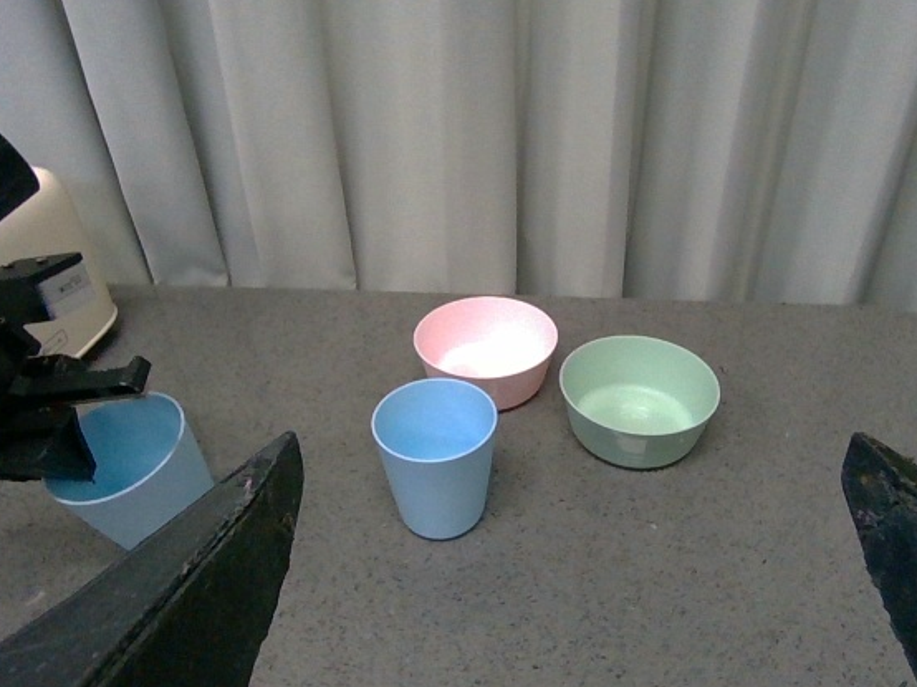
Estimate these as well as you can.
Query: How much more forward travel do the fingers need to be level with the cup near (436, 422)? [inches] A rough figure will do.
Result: About 11 in.
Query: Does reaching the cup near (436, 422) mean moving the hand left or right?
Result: Left.
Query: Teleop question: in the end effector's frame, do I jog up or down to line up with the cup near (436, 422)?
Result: Down.
